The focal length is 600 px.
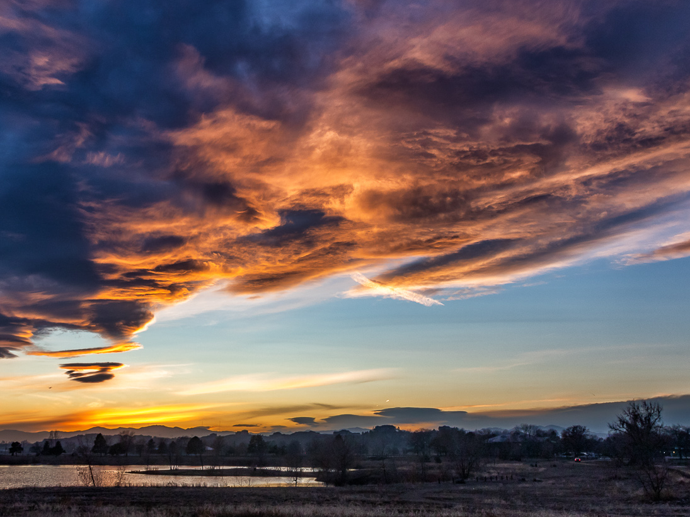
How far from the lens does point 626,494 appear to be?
68.6m

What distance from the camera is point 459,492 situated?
77867 millimetres

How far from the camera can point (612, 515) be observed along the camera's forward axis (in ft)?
145

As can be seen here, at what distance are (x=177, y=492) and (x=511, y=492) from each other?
40869 millimetres

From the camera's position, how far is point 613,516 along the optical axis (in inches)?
1712

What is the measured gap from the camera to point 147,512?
4123 centimetres

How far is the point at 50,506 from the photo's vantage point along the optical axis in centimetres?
5110

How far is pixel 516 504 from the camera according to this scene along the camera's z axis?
188 ft

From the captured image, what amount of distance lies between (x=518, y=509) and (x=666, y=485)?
3075 cm

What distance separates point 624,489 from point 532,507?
2815cm

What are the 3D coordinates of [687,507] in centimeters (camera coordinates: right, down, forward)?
(2734, 1985, 5199)

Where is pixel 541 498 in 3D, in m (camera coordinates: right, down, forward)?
(20.02, 24.47, 65.85)

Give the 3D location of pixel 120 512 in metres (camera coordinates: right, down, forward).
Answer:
(-15.05, 16.80, 41.48)

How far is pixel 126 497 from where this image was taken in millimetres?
67307

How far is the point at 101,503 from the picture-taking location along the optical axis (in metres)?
58.4
